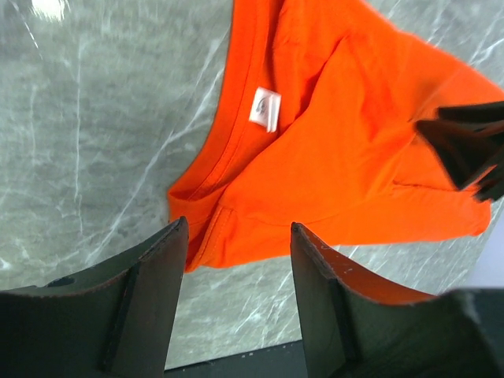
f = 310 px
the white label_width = 0.02 metres
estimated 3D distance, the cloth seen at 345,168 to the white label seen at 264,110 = 0.11 metres
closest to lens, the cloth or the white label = the white label
